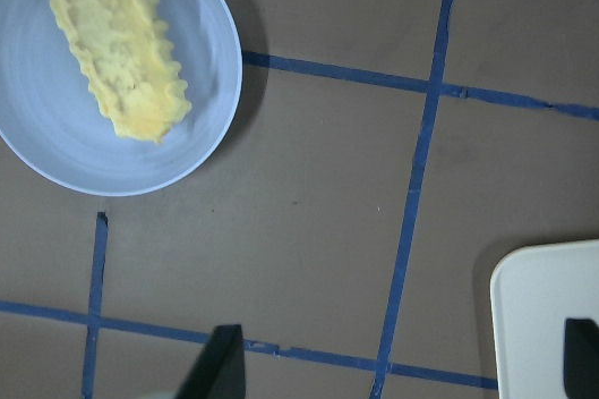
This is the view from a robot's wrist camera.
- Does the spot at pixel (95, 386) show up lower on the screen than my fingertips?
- Yes.
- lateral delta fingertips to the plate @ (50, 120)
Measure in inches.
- Roughly 10.1 inches to the left for the plate @ (50, 120).
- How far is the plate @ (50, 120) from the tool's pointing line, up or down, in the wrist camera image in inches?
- You need 1.8 inches up.
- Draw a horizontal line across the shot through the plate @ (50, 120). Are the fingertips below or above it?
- In the shot, the fingertips are below the plate @ (50, 120).
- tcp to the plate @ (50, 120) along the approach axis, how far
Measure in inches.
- Approximately 10.2 inches.
